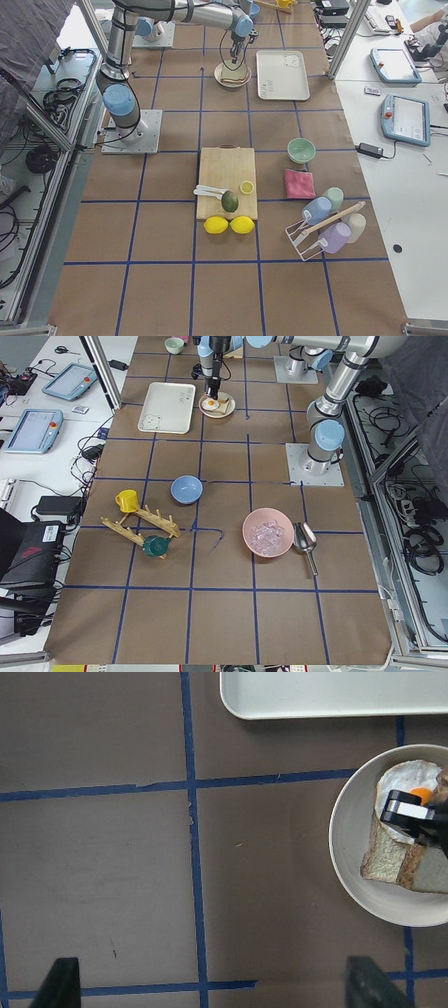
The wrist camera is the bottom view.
In this image, the plate near (353, 867) sits on the gripper's right.
Depth-wise, along the approach, the plate near (353, 867) lies in front of the fingers by 335 mm.
